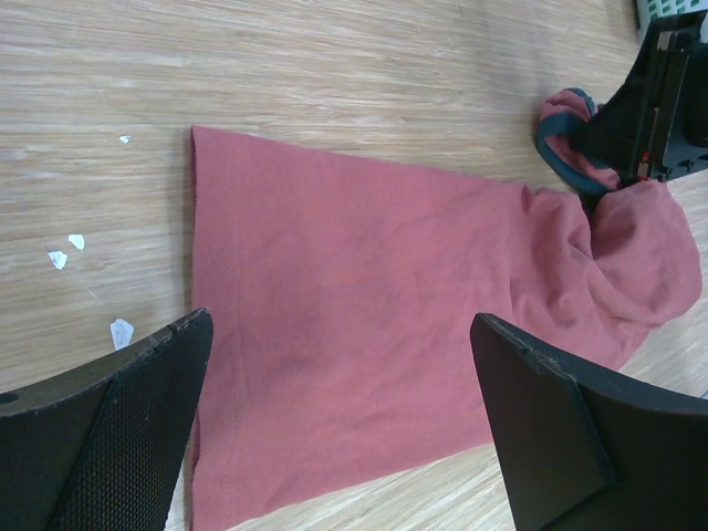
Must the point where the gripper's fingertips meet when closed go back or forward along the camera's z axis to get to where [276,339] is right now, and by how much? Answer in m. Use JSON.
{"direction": "forward", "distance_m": 0.078}

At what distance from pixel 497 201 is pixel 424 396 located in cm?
15.5

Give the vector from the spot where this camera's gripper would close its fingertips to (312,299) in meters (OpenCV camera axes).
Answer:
(-0.020, -0.001, 0.092)

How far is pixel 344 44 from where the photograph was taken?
0.890 ft

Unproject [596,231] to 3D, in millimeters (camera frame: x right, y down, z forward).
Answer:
(211, -32, 377)

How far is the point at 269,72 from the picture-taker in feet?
0.791

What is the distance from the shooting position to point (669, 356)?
1.561 feet

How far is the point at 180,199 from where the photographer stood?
21.0 centimetres

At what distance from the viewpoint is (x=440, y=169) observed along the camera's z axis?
300 millimetres

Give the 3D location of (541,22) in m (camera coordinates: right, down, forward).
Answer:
(0.172, -0.226, 0.396)

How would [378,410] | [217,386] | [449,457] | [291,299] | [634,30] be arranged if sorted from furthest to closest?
[634,30] > [449,457] > [378,410] > [291,299] > [217,386]

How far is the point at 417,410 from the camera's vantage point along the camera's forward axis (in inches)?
10.90

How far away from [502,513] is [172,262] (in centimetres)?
28.6

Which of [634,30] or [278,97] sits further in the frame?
[634,30]

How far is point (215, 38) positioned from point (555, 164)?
29.1 cm

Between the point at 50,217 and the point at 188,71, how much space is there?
0.317 feet

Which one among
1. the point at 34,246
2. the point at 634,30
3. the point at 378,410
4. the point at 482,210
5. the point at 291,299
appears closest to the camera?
the point at 34,246

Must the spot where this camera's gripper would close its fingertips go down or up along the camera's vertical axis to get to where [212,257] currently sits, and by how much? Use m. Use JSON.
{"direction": "up", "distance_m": 0.023}

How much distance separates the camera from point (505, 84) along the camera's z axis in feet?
1.171

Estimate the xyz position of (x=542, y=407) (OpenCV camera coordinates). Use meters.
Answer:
(0.043, 0.032, 0.099)

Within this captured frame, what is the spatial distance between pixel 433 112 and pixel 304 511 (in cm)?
26.7

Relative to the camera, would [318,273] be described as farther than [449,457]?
No

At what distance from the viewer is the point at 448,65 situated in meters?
0.322

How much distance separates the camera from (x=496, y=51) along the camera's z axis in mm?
355

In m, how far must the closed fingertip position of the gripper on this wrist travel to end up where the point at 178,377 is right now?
0.056

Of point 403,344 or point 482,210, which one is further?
point 482,210

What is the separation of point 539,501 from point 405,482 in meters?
0.185
